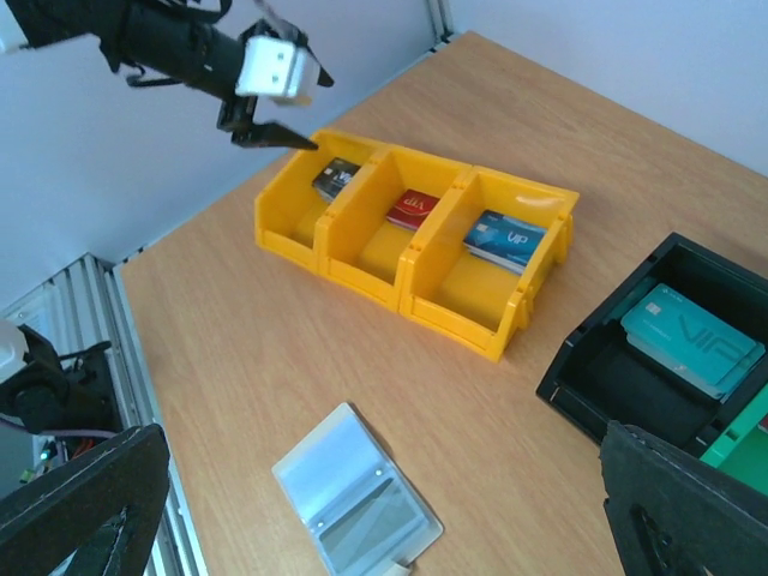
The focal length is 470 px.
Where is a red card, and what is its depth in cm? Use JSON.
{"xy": [414, 204], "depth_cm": 60.5}
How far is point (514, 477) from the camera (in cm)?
41.7
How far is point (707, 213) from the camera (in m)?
0.49
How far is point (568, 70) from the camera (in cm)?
65.3
